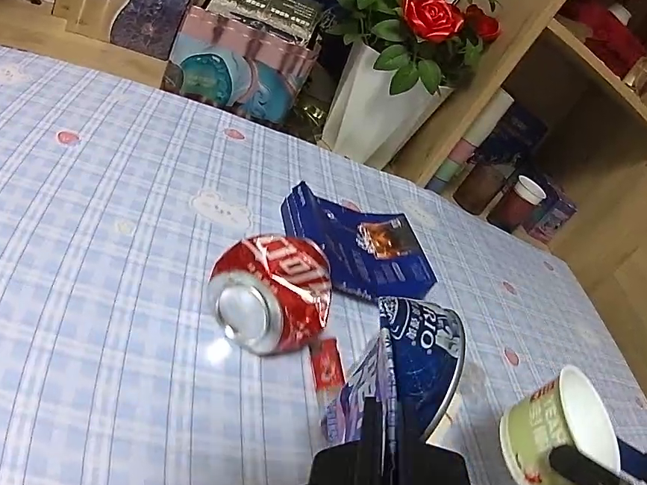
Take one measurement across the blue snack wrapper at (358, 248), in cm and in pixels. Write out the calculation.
Real size ≈ 16.5 cm
Edges: (284, 224), (433, 273)
Size in pixels = √((433 − 284)² + (273 − 224)²) = 157 px
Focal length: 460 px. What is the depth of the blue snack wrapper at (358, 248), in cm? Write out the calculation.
Depth = focal length × real size / size in pixels = 460 × 16.5 / 157 = 48.3 cm
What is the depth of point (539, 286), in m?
0.759
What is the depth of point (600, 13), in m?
0.741
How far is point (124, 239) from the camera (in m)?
0.341
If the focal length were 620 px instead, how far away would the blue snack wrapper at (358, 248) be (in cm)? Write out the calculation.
Depth = focal length × real size / size in pixels = 620 × 16.5 / 157 = 65.2 cm
